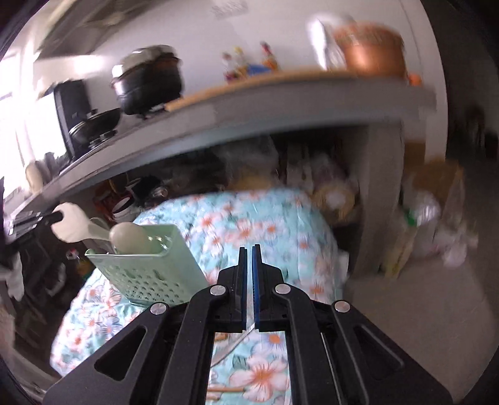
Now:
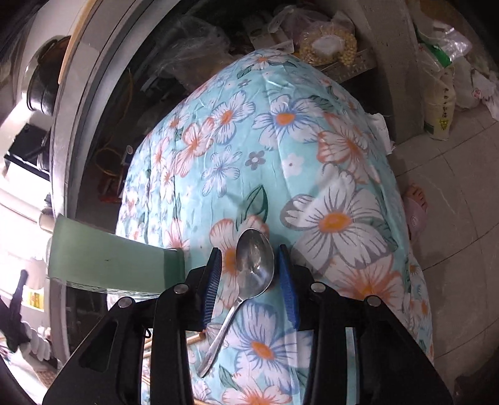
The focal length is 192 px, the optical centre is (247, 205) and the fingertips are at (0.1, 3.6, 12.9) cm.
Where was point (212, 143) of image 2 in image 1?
[260, 239]
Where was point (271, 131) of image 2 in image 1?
[296, 248]
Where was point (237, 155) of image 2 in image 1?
[275, 253]
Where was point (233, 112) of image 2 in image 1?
[276, 228]
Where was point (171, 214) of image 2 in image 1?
[214, 264]
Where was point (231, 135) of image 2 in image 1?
[274, 242]
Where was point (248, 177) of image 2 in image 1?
[280, 265]
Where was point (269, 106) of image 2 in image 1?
[297, 235]
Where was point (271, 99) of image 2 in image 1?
[299, 232]
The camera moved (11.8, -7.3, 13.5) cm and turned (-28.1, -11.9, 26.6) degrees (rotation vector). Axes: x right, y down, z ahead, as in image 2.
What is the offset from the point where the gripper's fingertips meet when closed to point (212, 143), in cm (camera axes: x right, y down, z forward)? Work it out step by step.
Same point in image 1: (260, 239)
Lens distortion: small
With the camera's turn undone = (260, 239) rotated by (28.1, 11.9, -26.6) degrees = (294, 124)
Disparity in x = 294 − 212 = 82 px
Pixels from centre = 294 − 247 = 47 px
Depth = (focal length × move right − pixels from centre × move ahead) ÷ disparity = (192 × 11.8 − 47 × 13.5) ÷ 82 = (2265.6 − 634.5) ÷ 82 = 1631.1 ÷ 82 = 19.9 cm
Right of the camera ≈ -3.8 cm
Down from the camera ≈ -6.8 cm
From the fingertips = (right, down, depth) − fingertips = (-3.8, -6.8, 19.9) − (0.1, 3.6, 12.9) = (-3.9, -10.4, 7.0) cm
Between the fingers? no
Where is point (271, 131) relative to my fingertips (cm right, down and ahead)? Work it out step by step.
Same point in image 1: (296, 248)
Lens distortion: small
With the camera's turn undone = (296, 248) rotated by (28.1, 11.9, -26.6) degrees = (337, 114)
Disparity in x = 337 − 271 = 66 px
Pixels from centre = 337 − 247 = 90 px
Depth = (focal length × move right − pixels from centre × move ahead) ÷ disparity = (192 × 11.8 − 90 × 13.5) ÷ 66 = (2265.6 − 1215) ÷ 66 = 1050.6 ÷ 66 = 15.9 cm
Right of the camera ≈ 2.2 cm
Down from the camera ≈ -6.6 cm
From the fingertips = (right, down, depth) − fingertips = (2.2, -6.6, 15.9) − (0.1, 3.6, 12.9) = (2.1, -10.2, 3.0) cm
Between the fingers? no
